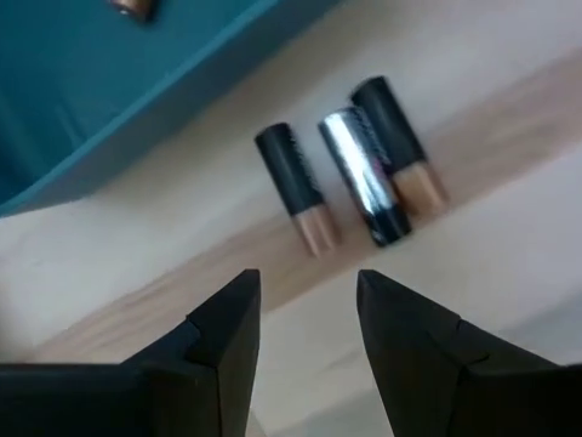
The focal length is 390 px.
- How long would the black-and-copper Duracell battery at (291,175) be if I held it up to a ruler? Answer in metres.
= 0.048
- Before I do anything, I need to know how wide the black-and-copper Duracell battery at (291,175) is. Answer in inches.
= 0.5
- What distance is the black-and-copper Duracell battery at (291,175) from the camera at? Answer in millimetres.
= 135
